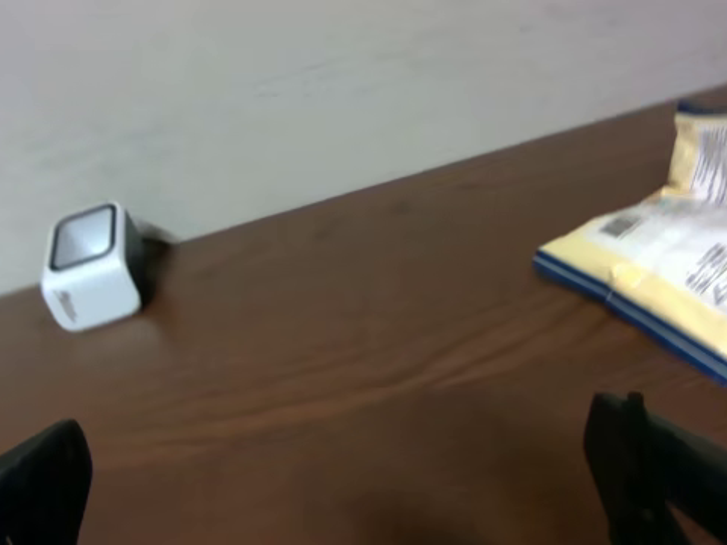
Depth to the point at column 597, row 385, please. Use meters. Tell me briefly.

The point at column 597, row 385 lies at roughly 0.298 meters from the camera.

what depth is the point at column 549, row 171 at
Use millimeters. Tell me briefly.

In camera coordinates, the point at column 549, row 171 has a depth of 539 millimeters.

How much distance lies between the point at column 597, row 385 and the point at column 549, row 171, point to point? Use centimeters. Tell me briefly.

Straight-line distance, the point at column 597, row 385 to the point at column 549, row 171: 30.2 centimeters.

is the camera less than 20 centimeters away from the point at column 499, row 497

nope

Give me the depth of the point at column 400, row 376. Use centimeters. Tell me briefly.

From the viewpoint of this photo, the point at column 400, row 376 is 33.6 centimeters away.

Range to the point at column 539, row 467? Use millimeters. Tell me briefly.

In this image, the depth of the point at column 539, row 467 is roughly 262 millimeters.

